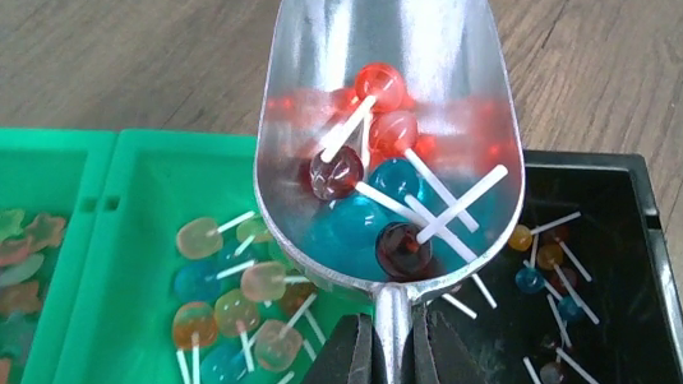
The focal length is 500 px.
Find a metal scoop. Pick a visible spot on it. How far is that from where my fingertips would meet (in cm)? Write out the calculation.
Where the fingertips would meet: pixel (393, 343), depth ≈ 9.5 cm
Metal scoop: pixel (418, 17), depth ≈ 14.4 cm
Forward = object depth - fingertip depth = 14.4 - 9.5 = 4.9 cm
Right of the fingertips ≈ 0.7 cm
Down from the fingertips ≈ -7.6 cm
Straight-line distance = sqrt(forward^2 + right^2 + down^2) = sqrt(4.9^2 + 0.7^2 + (-7.6)^2) = 9.1 cm
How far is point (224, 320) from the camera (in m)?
0.249
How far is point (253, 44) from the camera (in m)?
0.342
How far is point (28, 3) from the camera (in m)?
0.338
